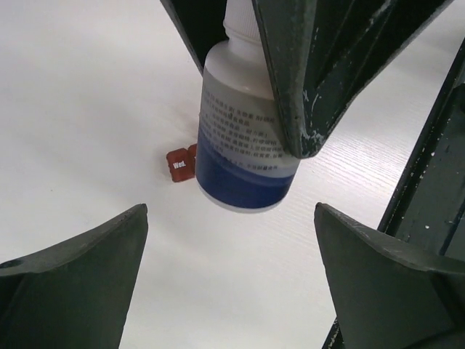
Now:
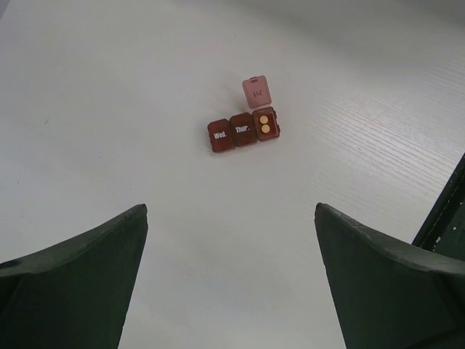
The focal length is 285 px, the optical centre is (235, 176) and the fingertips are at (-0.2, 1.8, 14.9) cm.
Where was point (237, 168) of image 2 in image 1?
[198, 196]
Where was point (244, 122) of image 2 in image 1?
[202, 152]
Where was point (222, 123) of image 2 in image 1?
[181, 153]
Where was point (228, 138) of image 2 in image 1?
[187, 167]
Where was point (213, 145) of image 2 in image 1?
[172, 175]
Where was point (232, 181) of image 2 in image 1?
[193, 209]
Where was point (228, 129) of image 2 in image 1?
[187, 158]
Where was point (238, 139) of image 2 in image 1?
[197, 168]
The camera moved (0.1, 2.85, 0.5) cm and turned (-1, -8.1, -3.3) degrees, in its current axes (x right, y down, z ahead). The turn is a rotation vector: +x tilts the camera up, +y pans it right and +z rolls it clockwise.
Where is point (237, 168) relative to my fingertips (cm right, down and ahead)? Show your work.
In image 1: (198, 196)
Lens distortion: small
Corrected for the turn = (198, 196) rotated by (1, 8.1, 3.3) degrees = (238, 190)
Shift in y = 190 - 168 = 22 px
Pixels from centre = 190 - 176 = 14 px
Depth = (focal length * move down - pixels from centre * move ahead) / shift = (285 * 2.85 - 14 * 0.5) / 22 = (812.25 - 7) / 22 = 805.25 / 22 = 36.6 cm
Right of the camera: about 0.4 cm
Down from the camera: about -1.1 cm
From the fingertips = (right, down, depth) - fingertips = (0.4, -1.1, 36.6) - (-0.2, 1.8, 14.9) = (0.6, -2.9, 21.7) cm
Between the fingers? no
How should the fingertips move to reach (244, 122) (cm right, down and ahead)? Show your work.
In image 1: (202, 152)
Lens distortion: small
Corrected for the turn = (202, 152) rotated by (1, 8.1, 3.3) degrees = (244, 146)
Shift in y = 146 - 122 = 24 px
Pixels from centre = 146 - 176 = -30 px
Depth = (focal length * move down - pixels from centre * move ahead) / shift = (285 * 2.85 - (-30) * 0.5) / 24 = (812.25 - (-15)) / 24 = 827.25 / 24 = 34.5 cm
Right of the camera = (x - centre x) * depth / focal length = (244 - 235) * 34.5 / 285 = 1.1 cm
Down from the camera = (y - centre y) * depth / focal length = (122 - 176) * 34.5 / 285 = -6.5 cm
From the fingertips = (right, down, depth) - fingertips = (1.1, -6.5, 34.5) - (-0.2, 1.8, 14.9) = (1.3, -8.3, 19.6) cm
Between the fingers? no
